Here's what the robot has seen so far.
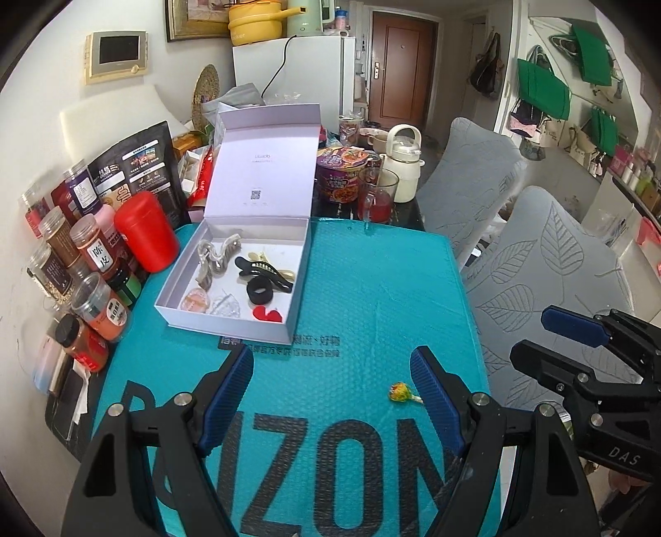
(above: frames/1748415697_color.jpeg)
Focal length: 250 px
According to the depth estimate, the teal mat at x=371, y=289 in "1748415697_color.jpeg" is 42.6 cm from the camera.
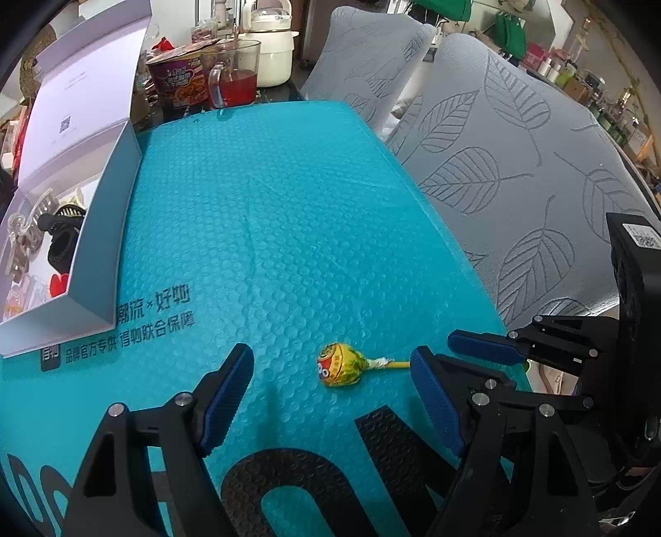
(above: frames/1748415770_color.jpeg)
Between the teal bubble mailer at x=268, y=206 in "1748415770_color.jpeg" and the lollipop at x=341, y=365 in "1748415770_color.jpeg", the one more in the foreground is the lollipop.
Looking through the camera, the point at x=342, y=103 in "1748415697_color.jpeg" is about 88.6 cm away.
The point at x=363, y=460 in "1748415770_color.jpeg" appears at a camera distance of 12.8 cm.
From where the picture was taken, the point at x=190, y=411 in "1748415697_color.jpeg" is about 6.9 cm away.
